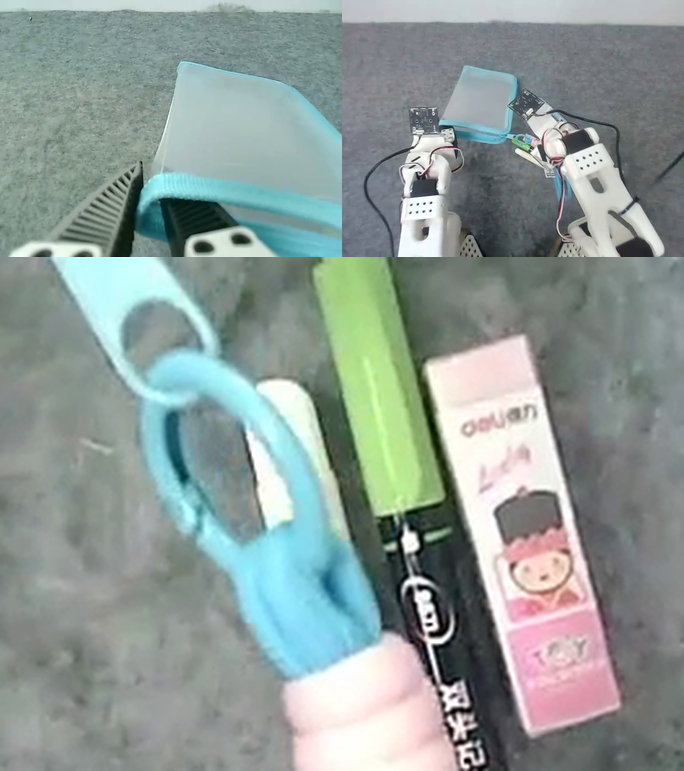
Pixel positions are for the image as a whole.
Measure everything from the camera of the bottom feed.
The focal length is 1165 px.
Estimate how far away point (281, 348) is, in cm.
18.5
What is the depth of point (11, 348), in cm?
18.0
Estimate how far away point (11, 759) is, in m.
0.19
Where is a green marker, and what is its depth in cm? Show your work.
Location: (390, 411)
Opposite edges: (377, 523), (450, 503)
Size in the image = sqrt((450 - 377)**2 + (523 - 503)**2) = 76 px
Real size ~ 1.2 cm
Depth = focal length * real size / size in the image = 1165 * 1.2 / 76 = 18.4 cm
